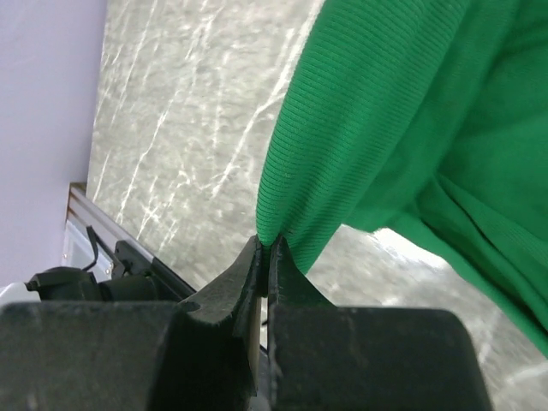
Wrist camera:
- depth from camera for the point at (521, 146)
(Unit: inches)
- Looks like 7.7 inches.
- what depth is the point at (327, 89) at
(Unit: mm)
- 119 millimetres or so.
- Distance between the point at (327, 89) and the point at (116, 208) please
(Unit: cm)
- 47.2 centimetres or so.
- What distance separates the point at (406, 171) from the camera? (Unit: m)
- I'd estimate 0.226 metres.
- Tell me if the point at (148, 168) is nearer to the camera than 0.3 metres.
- no
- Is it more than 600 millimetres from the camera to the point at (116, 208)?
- no
